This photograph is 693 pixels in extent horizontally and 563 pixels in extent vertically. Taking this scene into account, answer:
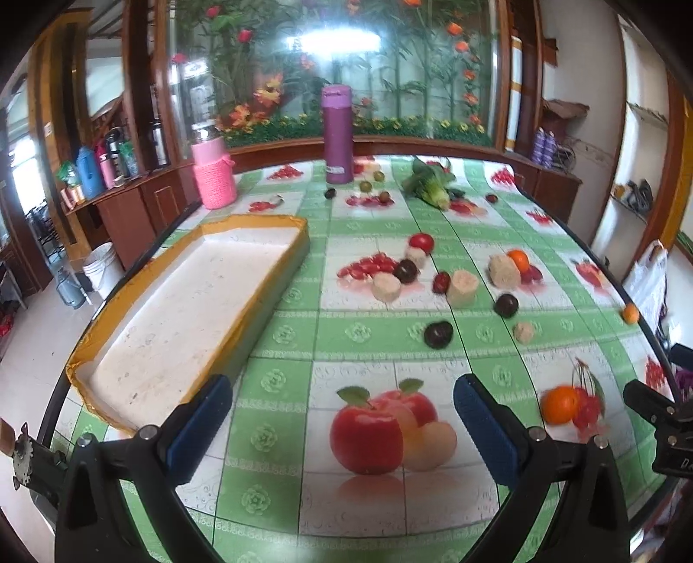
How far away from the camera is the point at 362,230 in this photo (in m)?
0.379

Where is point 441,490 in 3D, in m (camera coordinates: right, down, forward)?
(0.066, 0.128, 0.135)

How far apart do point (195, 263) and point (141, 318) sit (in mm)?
113

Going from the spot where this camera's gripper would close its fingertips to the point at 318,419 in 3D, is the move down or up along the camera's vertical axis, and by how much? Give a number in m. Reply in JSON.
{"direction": "down", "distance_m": 0.053}

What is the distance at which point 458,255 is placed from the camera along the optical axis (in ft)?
1.080

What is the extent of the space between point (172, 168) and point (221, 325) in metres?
1.399

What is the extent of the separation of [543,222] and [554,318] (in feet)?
1.046

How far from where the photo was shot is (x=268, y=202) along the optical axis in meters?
0.479

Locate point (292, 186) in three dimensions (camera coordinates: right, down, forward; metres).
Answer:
(-0.110, -0.248, 0.546)

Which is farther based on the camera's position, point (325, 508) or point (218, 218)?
point (218, 218)

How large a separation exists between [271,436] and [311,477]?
4.2cm

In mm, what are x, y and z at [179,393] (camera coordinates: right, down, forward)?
(-141, 82, 189)

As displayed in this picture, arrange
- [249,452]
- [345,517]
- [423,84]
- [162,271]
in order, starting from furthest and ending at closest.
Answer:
[423,84]
[162,271]
[249,452]
[345,517]

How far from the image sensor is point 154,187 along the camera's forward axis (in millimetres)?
1098

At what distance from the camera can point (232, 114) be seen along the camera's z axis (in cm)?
102.6

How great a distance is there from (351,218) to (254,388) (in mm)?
305

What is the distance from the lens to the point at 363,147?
1.137 meters

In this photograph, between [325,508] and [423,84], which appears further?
[423,84]

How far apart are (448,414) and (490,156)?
1463 mm

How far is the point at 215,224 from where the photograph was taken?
0.355 metres

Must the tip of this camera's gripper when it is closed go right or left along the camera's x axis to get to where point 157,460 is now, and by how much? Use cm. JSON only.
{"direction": "left", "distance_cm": 5.2}

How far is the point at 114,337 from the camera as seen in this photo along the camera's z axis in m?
0.225

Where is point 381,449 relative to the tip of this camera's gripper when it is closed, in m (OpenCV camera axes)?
(0.027, 0.069, 0.030)

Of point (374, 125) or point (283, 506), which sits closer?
point (283, 506)

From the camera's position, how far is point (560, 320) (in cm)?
23.6

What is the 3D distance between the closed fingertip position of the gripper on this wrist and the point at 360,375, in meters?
0.083

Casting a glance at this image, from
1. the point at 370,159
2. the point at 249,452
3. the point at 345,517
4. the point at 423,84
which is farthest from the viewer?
the point at 423,84
